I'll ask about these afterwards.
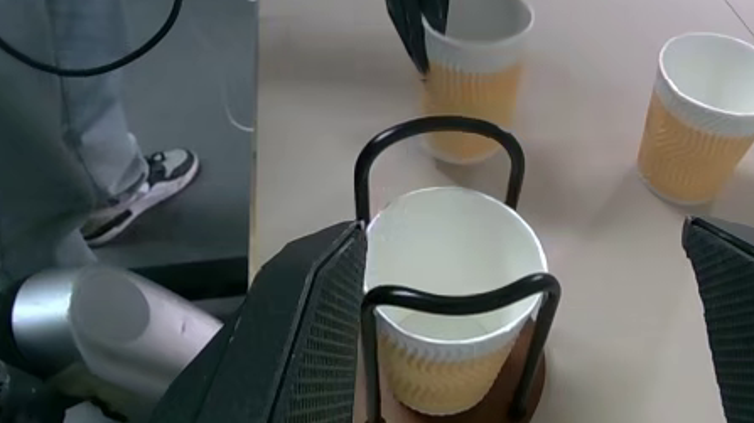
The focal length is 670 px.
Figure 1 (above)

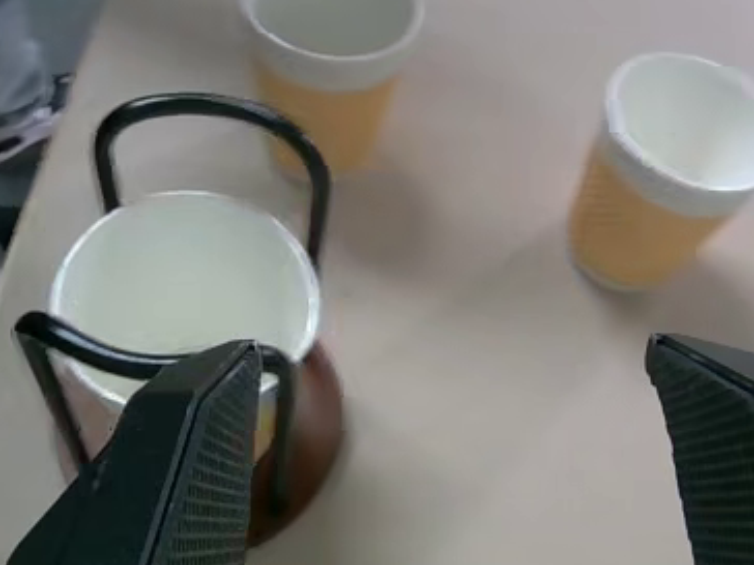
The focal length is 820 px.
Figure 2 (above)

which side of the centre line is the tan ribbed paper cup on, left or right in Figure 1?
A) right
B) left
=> A) right
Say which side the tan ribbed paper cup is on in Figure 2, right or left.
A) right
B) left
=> A) right
